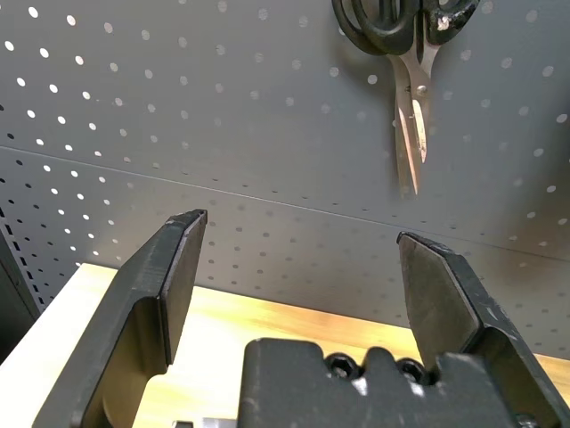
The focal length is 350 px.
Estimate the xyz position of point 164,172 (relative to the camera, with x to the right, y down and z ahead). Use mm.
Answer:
(-89, -36, 268)

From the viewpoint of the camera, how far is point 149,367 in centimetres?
8.7

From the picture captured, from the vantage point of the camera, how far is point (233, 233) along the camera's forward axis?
0.978 ft

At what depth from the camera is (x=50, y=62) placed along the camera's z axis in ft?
0.736

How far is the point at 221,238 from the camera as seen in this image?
0.304 metres

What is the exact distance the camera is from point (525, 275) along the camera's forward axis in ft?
0.949

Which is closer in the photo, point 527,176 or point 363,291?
point 527,176

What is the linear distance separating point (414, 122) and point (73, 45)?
21.2 cm

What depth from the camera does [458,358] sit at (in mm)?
64

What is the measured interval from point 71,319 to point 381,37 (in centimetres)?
34.3

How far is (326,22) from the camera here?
18.7 centimetres

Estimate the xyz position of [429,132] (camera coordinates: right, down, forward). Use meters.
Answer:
(0.095, -0.055, 0.219)

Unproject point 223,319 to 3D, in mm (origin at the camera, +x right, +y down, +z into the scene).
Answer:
(-54, 96, 334)

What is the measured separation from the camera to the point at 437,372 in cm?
6.2

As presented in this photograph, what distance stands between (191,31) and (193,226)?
14.6 cm

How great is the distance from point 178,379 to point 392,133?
0.253m

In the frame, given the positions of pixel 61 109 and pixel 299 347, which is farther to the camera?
pixel 61 109

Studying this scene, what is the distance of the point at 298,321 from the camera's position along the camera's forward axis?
337mm

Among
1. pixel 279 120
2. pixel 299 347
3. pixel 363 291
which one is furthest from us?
pixel 363 291

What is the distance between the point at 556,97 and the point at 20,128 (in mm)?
360

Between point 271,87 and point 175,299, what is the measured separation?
163 mm

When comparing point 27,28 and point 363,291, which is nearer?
point 27,28

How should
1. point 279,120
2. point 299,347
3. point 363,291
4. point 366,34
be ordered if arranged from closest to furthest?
point 299,347 → point 366,34 → point 279,120 → point 363,291
